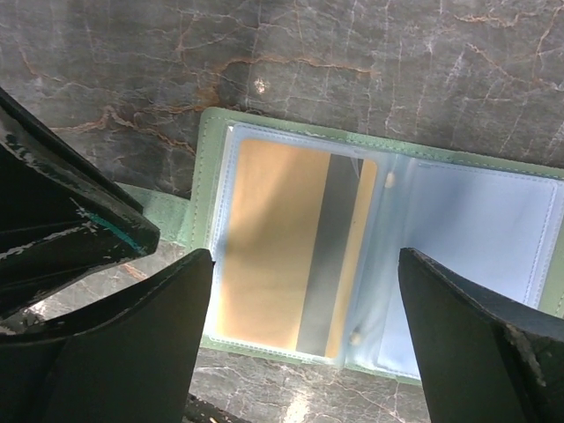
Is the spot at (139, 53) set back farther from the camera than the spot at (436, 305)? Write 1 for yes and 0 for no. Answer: 1
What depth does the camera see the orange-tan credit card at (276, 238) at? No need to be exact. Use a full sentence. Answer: From the viewpoint of this photo, the orange-tan credit card at (276, 238) is 0.16 meters away.
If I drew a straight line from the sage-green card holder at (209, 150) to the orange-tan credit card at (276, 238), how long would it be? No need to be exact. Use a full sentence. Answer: The straight-line distance between the sage-green card holder at (209, 150) and the orange-tan credit card at (276, 238) is 0.05 meters.
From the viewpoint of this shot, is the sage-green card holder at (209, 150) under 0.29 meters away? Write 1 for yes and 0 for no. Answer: 1
